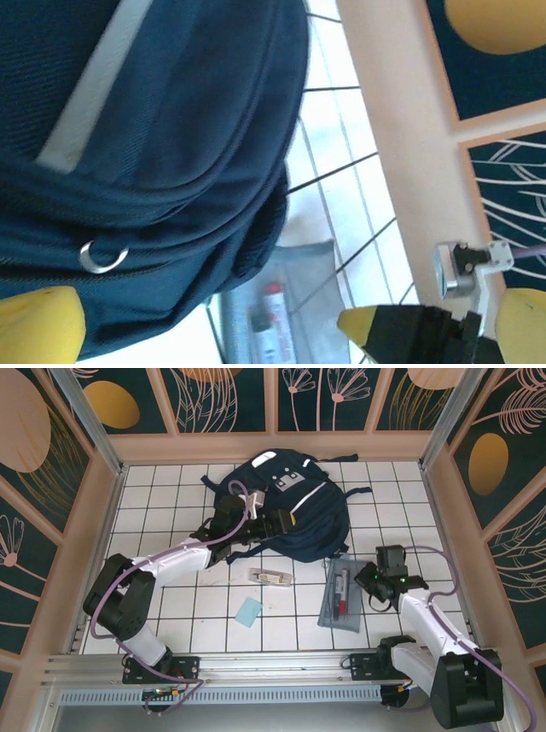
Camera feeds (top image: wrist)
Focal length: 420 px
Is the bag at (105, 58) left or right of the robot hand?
left
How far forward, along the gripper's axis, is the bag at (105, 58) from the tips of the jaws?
roughly 0.075 m
